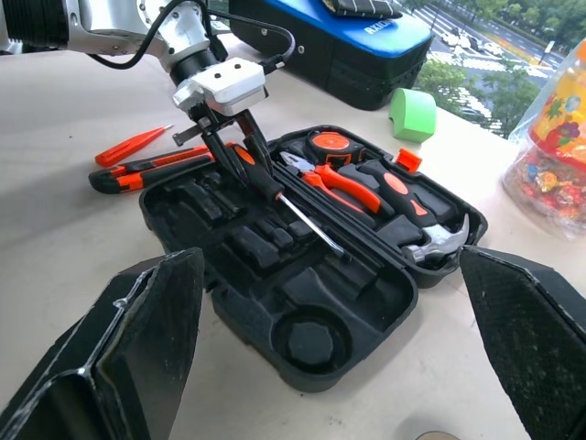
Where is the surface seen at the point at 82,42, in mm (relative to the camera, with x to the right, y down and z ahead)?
(-163, -146, 286)

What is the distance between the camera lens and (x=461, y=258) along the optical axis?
10.4cm

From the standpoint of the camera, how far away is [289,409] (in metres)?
0.24

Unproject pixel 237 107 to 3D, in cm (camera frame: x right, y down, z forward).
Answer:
(-4.1, -9.6, 29.8)

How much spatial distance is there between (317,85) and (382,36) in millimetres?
124

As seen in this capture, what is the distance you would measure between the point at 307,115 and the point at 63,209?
1.163ft

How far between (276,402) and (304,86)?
535 mm

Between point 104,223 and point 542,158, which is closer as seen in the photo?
point 104,223

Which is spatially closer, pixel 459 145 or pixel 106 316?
pixel 106 316

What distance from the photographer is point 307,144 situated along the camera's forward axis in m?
0.44

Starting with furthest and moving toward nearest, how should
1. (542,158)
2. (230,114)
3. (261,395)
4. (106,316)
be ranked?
(542,158) → (230,114) → (261,395) → (106,316)

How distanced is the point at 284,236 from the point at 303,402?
13.7cm

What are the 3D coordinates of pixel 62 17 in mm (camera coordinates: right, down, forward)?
(-168, -155, 267)

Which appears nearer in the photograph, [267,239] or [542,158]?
[267,239]

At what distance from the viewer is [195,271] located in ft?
0.32

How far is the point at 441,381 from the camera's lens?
0.871 ft

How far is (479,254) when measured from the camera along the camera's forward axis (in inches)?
3.65

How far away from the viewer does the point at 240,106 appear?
29.9cm

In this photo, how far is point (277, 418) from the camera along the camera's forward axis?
23.5 centimetres

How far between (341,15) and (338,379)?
1.824ft

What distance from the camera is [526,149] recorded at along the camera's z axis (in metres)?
0.44

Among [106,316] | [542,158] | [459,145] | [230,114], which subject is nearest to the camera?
[106,316]

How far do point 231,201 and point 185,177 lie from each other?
0.05m
